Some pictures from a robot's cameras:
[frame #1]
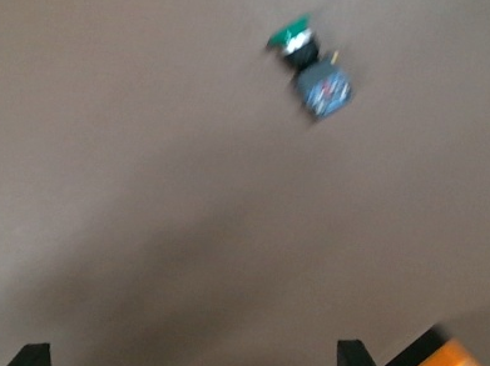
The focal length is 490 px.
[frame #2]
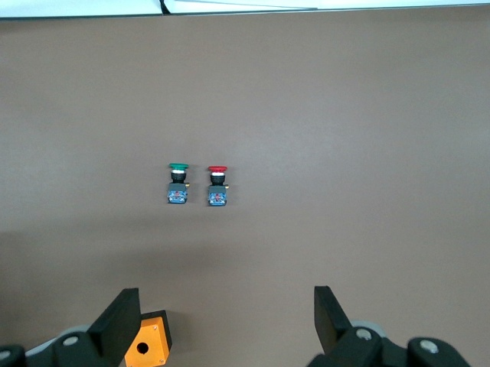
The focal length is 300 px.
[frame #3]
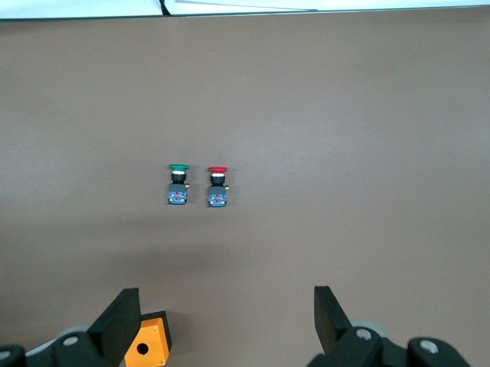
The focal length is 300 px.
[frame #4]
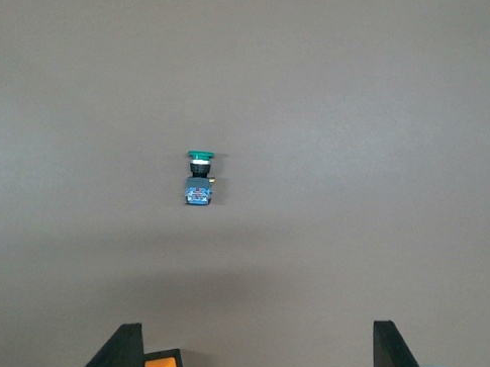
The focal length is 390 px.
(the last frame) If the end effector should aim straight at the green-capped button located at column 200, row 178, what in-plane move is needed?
Left: 10.7 cm and up: 2.4 cm
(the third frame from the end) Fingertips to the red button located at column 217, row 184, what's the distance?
Around 43.2 cm
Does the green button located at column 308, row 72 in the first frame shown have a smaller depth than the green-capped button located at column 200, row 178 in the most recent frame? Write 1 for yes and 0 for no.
1
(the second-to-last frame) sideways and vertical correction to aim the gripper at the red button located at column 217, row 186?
Left: 4.2 cm and up: 0.6 cm
